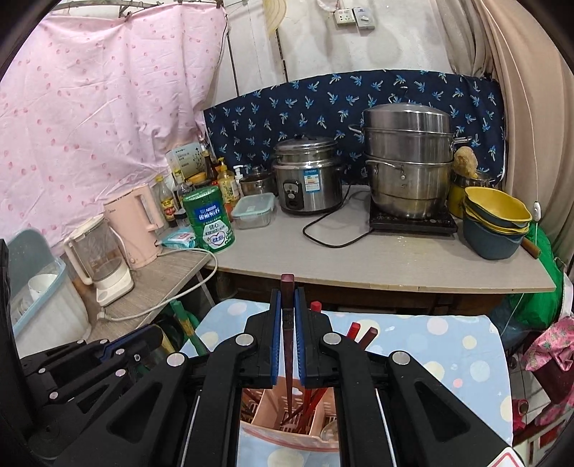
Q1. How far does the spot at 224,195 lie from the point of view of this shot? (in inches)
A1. 37.7

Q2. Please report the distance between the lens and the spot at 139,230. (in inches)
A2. 23.3

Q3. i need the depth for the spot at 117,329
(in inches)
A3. 15.1

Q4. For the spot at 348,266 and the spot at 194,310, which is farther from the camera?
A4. spot at 194,310

